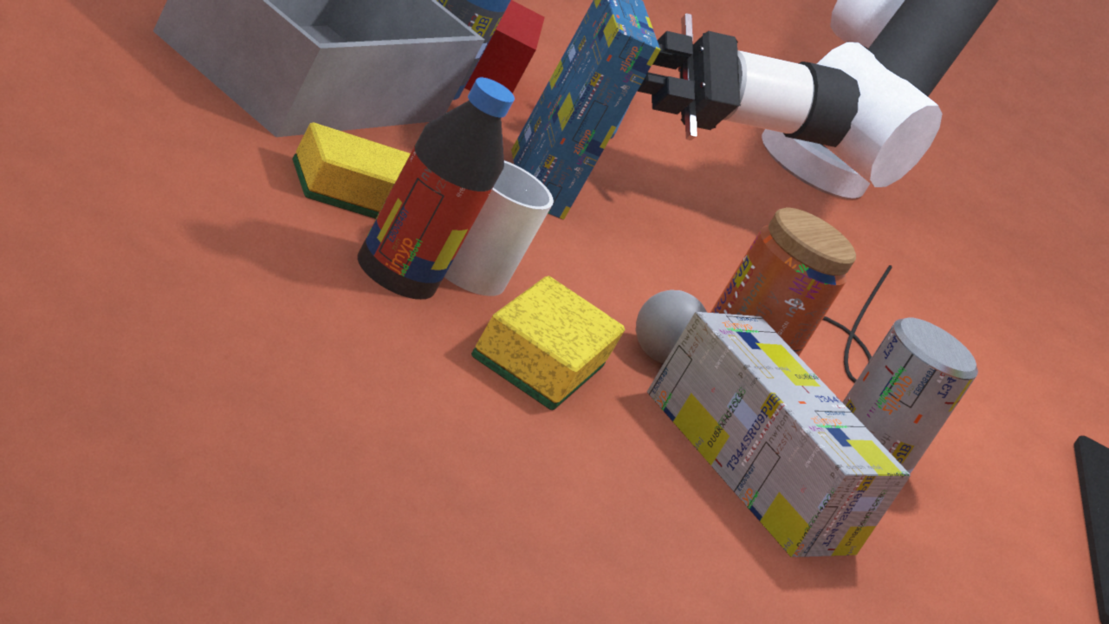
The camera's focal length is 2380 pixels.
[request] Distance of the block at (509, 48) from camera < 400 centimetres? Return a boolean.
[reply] true
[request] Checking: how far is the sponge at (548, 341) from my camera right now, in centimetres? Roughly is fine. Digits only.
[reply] 166
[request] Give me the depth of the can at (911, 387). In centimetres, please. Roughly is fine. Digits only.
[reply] 179
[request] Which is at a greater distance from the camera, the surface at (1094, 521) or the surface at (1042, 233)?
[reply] surface at (1042, 233)
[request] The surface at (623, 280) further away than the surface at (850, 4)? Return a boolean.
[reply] false
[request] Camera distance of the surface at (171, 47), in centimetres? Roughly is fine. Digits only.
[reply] 187
